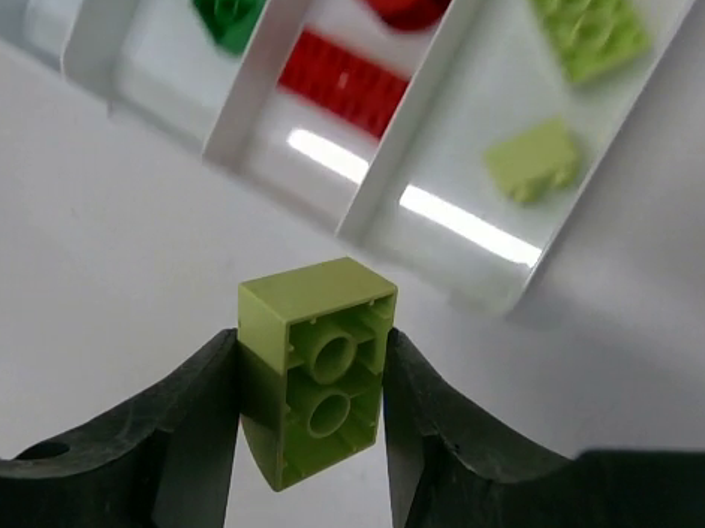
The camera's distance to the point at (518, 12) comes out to 25.6 centimeters.
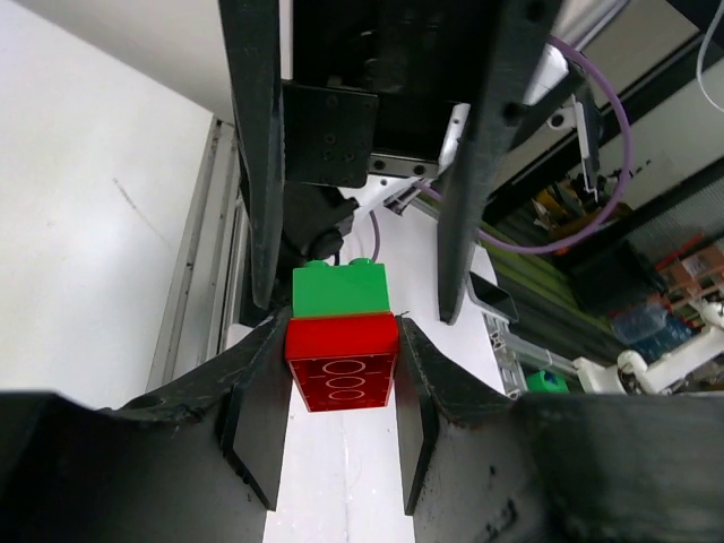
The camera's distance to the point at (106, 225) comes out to 44.8 centimeters.
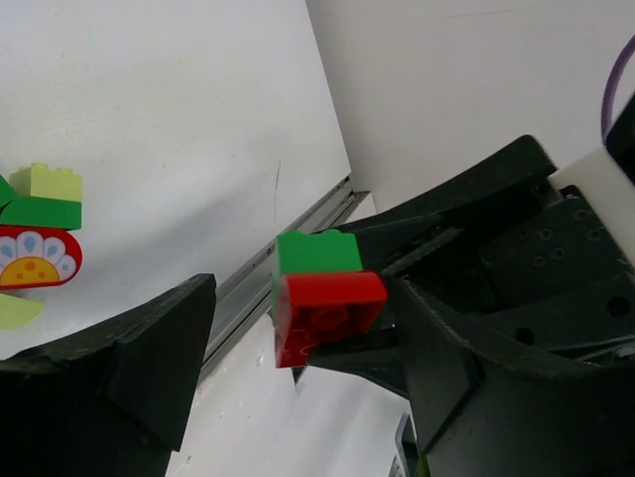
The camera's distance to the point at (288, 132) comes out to 55.7 centimeters.
